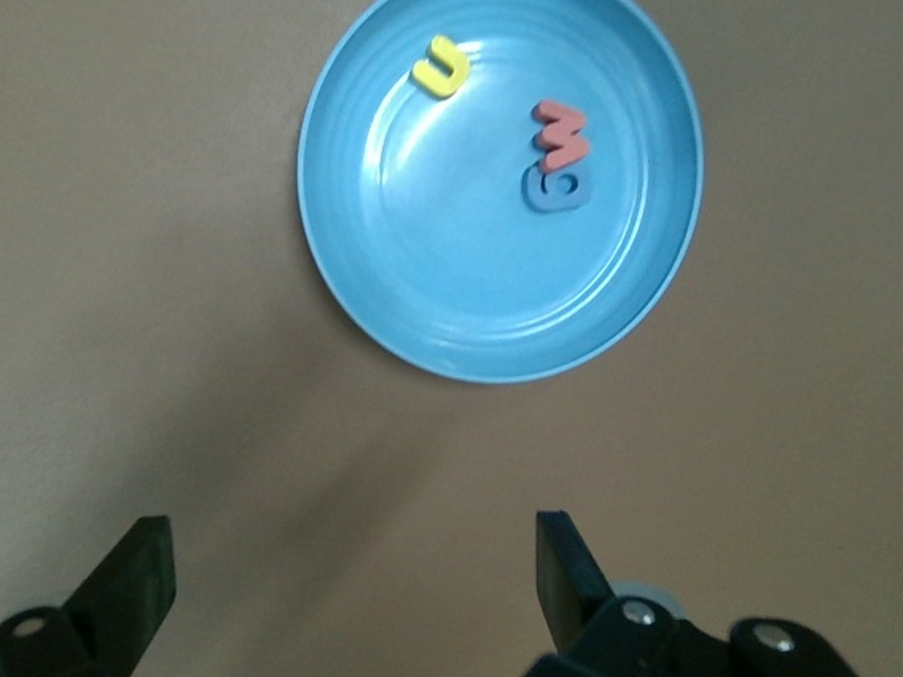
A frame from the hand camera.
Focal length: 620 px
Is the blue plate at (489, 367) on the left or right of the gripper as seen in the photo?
Right
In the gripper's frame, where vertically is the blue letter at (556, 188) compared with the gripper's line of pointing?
Up by 0.097 meters
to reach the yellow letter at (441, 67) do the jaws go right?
Yes
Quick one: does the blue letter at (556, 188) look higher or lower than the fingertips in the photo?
Higher
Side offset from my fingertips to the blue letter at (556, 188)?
Right by 0.094 meters
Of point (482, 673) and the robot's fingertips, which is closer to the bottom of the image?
Point (482, 673)
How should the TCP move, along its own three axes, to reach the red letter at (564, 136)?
Right by 0.094 meters / up by 0.122 meters / forward by 0.150 meters
